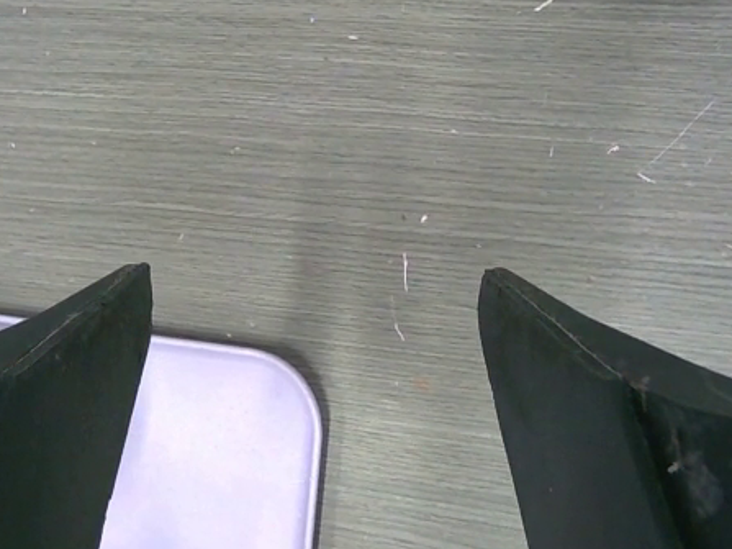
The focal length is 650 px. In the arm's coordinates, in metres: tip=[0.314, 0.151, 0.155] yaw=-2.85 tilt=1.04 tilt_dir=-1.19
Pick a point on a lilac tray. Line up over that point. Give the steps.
Lilac tray: pixel (212, 508)
Going straight down, the gripper lands at: (370, 294)
Gap right in the image ≈ -0.073 m
Gap up in the image ≈ -0.094 m
Image right, in the arm's axes = (cos(yaw), sin(yaw)) = (cos(-2.85), sin(-2.85)) = (-0.958, -0.287)
Image up, in the arm's axes = (-sin(yaw), cos(yaw)) = (0.287, -0.958)
Move = gap right * image right + gap up * image up = -0.073 * (-0.958, -0.287) + (-0.094) * (0.287, -0.958) = (0.043, 0.111) m
New position = tip + move = (0.314, 0.151) + (0.043, 0.111) = (0.357, 0.262) m
Length of the move = sqrt(0.043^2 + 0.111^2) = 0.119 m
Lined up to begin with (within 0.02 m)? 0.119 >= 0.02, so no
